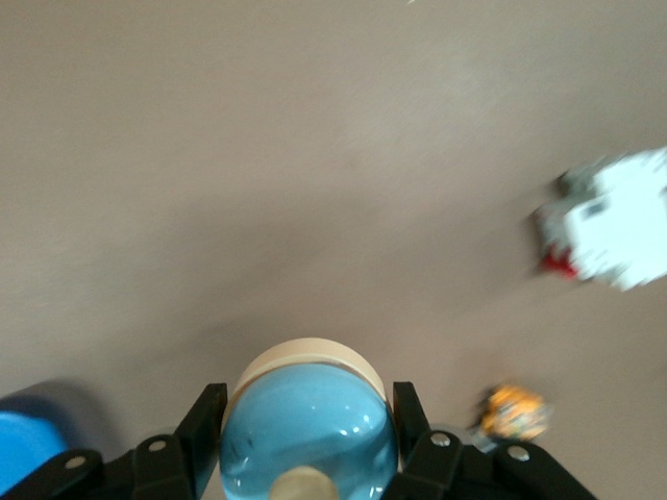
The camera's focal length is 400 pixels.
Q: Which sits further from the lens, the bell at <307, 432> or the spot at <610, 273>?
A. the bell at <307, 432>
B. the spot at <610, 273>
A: B
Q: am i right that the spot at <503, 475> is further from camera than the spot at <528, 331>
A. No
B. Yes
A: A
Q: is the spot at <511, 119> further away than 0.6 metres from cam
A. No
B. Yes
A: A
